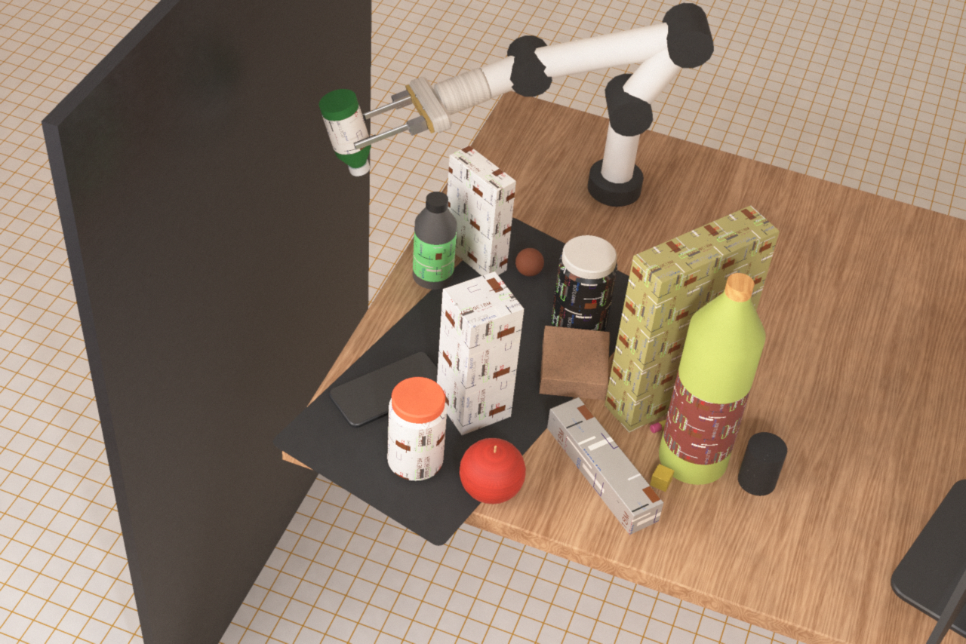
pixel (542, 16) or the cube at (662, 477) in front:
the cube at (662, 477)
pixel (481, 115) z distance from camera:
12.1 feet
distance from the bottle at (713, 384) to the box at (481, 210):
1.5 feet
the box at (481, 210) vs the bottle at (713, 384) nearer camera:
the bottle
